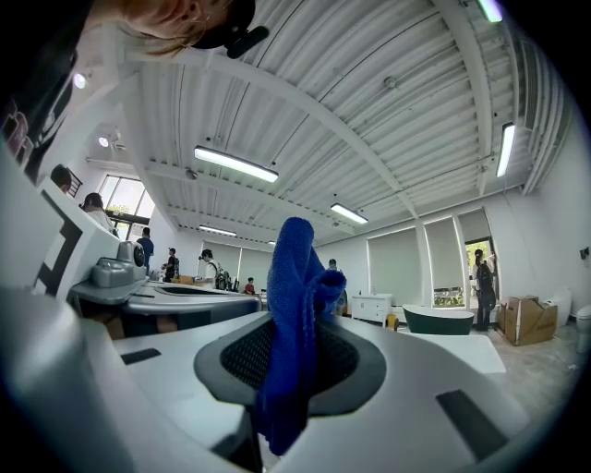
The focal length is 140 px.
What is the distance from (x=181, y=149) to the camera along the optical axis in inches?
63.14

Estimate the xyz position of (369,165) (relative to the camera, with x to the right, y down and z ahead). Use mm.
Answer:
(1238, -1256, 1897)

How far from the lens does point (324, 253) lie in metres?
5.30

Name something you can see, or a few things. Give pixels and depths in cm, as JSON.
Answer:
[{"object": "cloth", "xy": [296, 323], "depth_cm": 8.1}]

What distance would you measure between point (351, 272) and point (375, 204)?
2296 millimetres

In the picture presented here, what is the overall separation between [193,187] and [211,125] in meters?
1.71

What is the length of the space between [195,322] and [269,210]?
11.805 ft

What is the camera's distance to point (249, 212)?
3.66 m

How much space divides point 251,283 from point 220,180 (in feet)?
12.67

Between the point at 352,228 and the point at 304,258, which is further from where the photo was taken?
the point at 352,228

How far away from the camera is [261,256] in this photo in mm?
5398

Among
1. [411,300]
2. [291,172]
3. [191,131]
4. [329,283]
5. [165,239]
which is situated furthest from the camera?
[165,239]

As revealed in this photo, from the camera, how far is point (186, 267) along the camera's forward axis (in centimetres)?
432.8

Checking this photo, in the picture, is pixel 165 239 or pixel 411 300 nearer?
pixel 411 300

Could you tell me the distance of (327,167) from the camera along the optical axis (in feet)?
6.75

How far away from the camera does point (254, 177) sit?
7.764 feet

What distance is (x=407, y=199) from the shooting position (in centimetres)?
237.1

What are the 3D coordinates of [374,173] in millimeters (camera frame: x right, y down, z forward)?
(1390, -1206, 2022)
